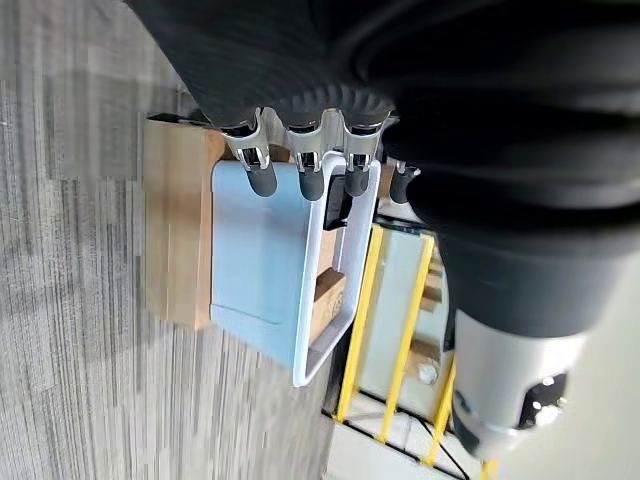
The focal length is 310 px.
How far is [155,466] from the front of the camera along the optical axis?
3.016 ft

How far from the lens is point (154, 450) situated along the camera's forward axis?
0.903 meters

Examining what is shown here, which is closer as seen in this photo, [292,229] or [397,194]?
[397,194]

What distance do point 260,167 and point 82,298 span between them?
2.180ft

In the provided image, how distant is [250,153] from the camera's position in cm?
13.9

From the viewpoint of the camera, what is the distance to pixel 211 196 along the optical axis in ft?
2.091

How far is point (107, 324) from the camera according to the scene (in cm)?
68.3

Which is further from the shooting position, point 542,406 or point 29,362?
point 29,362

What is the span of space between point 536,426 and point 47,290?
74.2 centimetres

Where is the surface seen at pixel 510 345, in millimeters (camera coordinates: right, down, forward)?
(37, 17, 63)

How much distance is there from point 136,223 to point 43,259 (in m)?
0.175

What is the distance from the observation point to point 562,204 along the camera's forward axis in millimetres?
49

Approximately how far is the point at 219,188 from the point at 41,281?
1.149 feet

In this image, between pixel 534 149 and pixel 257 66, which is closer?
pixel 534 149

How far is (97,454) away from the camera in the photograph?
2.425 feet

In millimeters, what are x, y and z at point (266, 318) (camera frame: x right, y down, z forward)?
(-124, 123, 646)

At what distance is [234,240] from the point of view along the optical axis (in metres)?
0.639

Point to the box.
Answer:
(256,260)
